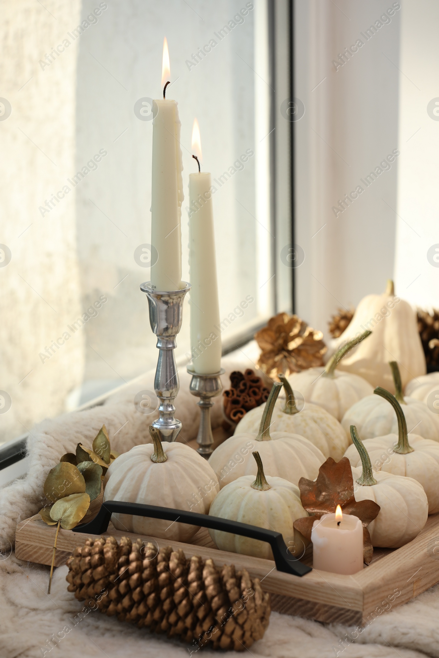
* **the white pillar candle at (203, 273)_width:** 0.022 m
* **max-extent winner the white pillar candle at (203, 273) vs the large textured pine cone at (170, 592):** the white pillar candle
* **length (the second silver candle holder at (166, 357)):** 0.133 m
